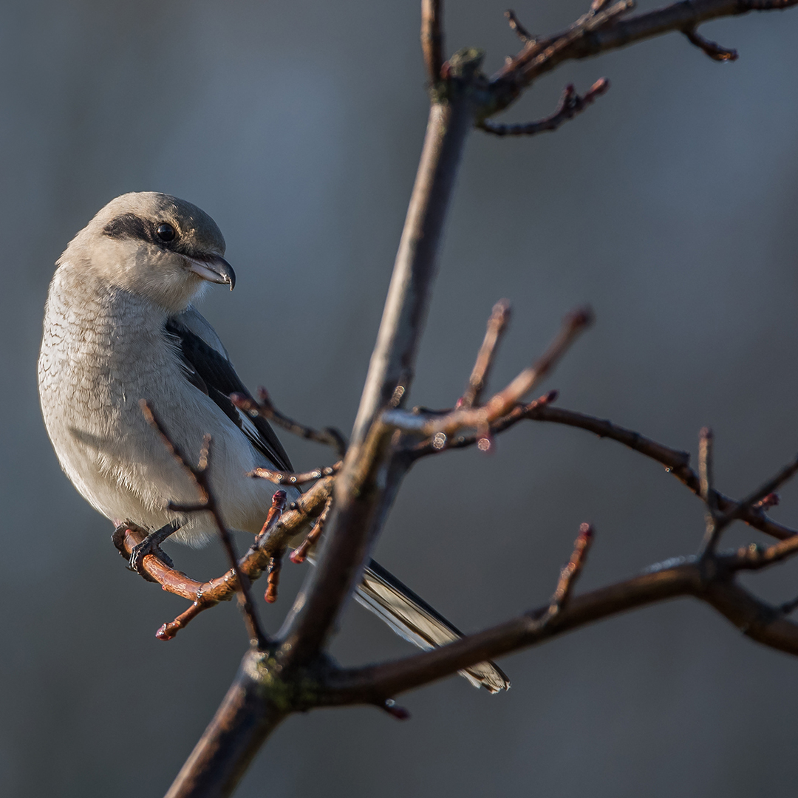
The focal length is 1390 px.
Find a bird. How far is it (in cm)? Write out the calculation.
Location: (185, 389)
Endpoints: (67, 247), (490, 691)
Size in the image = √((490 − 67)² + (691 − 247)²) = 613 px
Physical size ≈ 19.5 cm
Depth = focal length × physical size ÷ size in the image = 1390 × 19.5 ÷ 613 = 44.2 cm
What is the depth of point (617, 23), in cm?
27.4
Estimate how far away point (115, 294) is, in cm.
44.1
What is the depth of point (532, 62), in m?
0.271
